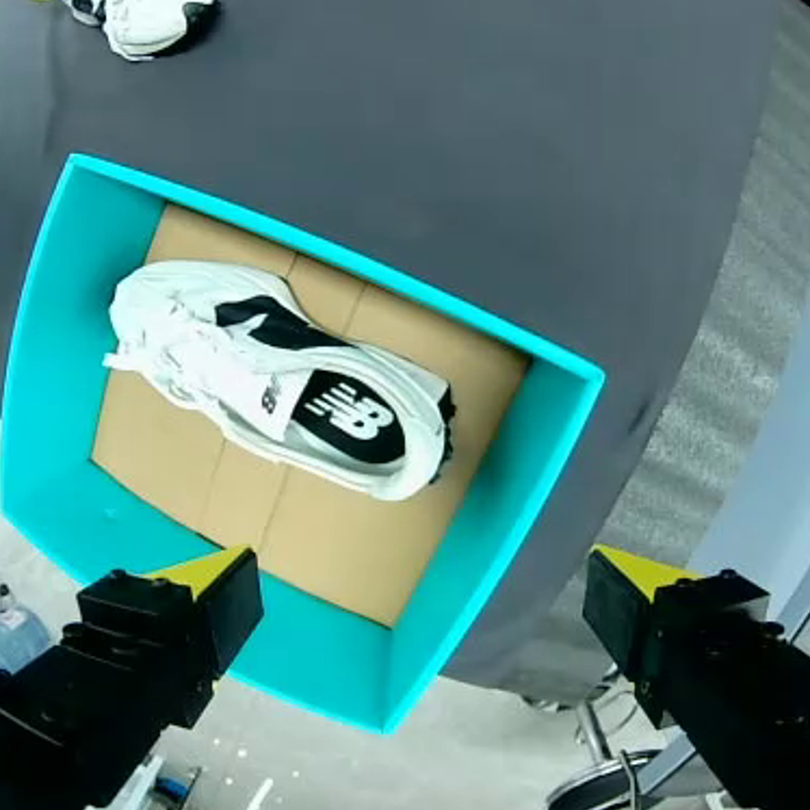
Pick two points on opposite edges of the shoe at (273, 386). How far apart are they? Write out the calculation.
Physical size ≈ 9.0 cm
Endpoints: (239, 443), (311, 325)
Size in the image = sqrt((311 - 239)^2 + (443 - 325)^2) = 138 px
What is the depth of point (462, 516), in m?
0.355
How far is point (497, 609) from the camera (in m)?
0.398
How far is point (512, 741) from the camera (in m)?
1.316
